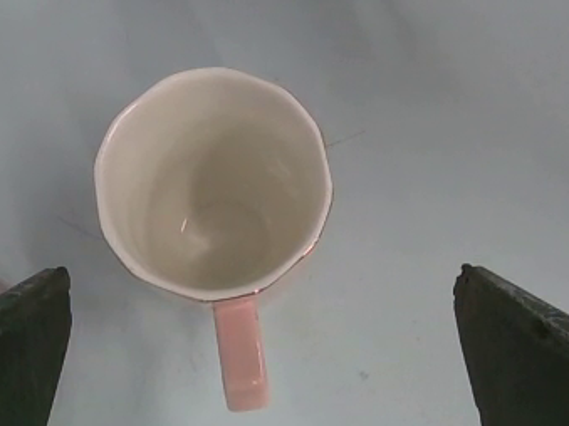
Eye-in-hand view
| pixel (412, 389) depth value | 0.320 meters. |
| camera range to pixel (477, 39) | 0.373 meters. |
| camera depth of pixel (59, 233) | 0.331 meters. |
